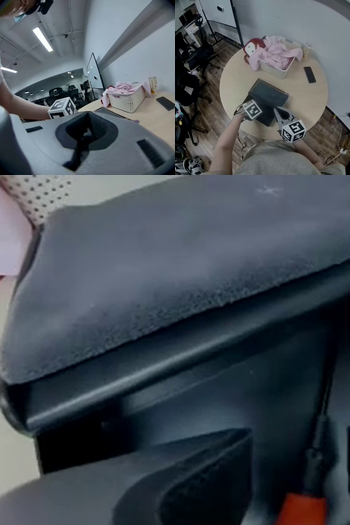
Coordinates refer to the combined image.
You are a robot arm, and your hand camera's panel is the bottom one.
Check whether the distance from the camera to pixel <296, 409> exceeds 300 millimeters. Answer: nope
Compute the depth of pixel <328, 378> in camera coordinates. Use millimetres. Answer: approximately 120 millimeters
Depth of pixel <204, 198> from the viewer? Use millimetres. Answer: approximately 116 millimeters
